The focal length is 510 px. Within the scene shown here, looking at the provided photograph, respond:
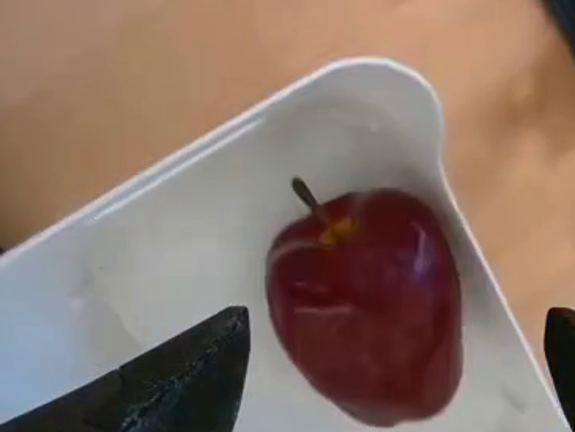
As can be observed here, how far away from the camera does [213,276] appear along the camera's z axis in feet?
0.662

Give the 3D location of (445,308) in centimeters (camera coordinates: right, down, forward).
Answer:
(4.8, 2.8, 15.1)

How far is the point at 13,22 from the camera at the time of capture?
0.188m

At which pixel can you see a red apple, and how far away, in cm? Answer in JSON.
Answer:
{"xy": [364, 303], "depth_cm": 14.9}

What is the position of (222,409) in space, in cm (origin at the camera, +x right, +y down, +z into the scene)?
(-1.1, 3.4, 9.1)

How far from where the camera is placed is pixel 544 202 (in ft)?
0.736

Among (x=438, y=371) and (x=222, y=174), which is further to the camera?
(x=222, y=174)

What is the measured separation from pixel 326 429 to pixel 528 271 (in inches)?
4.71

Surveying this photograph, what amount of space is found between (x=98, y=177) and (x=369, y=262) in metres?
0.113

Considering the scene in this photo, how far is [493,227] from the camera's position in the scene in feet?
0.736

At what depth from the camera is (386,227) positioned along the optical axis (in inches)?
5.93

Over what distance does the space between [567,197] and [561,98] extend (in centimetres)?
4.6

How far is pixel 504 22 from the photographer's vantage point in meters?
0.204

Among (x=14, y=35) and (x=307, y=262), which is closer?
(x=307, y=262)

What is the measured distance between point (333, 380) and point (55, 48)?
0.491ft

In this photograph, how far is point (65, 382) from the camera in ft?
0.597

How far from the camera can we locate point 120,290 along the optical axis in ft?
0.661

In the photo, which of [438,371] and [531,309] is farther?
[531,309]
